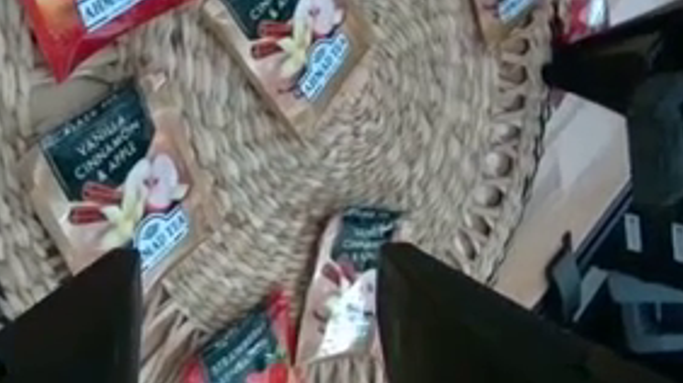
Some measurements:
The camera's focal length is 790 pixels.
The distance from the surface at x=456, y=219 to the surface at x=504, y=270 is 3.3 inches.
Between the surface at x=219, y=158 and the surface at x=504, y=270, the greater distance from the camera belongs to the surface at x=504, y=270.
Along the camera's viewing axis, the surface at x=456, y=141 is 17.3 inches out.
Comparing the surface at x=139, y=199 and the surface at x=664, y=250, the more distant object is the surface at x=664, y=250.
Looking through the camera, the surface at x=456, y=219 is about 17.8 inches away.
